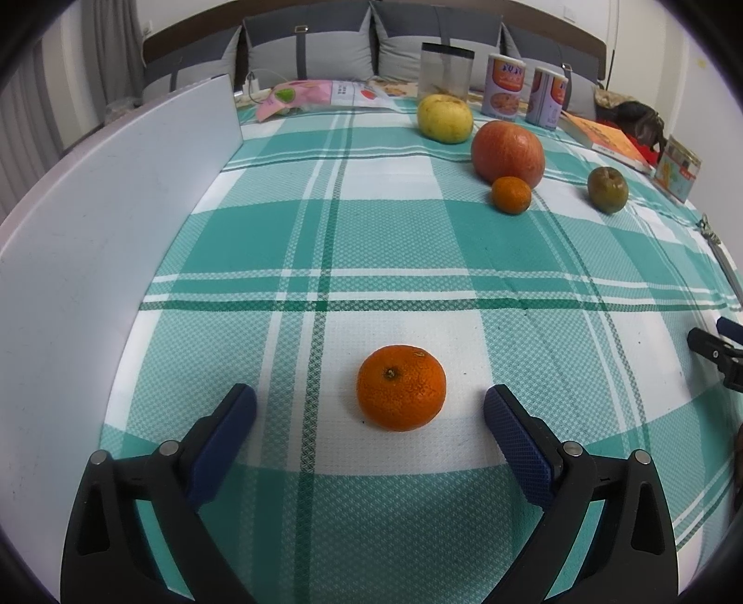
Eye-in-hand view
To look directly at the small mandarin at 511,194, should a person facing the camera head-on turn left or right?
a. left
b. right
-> a.
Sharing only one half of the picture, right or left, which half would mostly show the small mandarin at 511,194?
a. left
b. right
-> b.
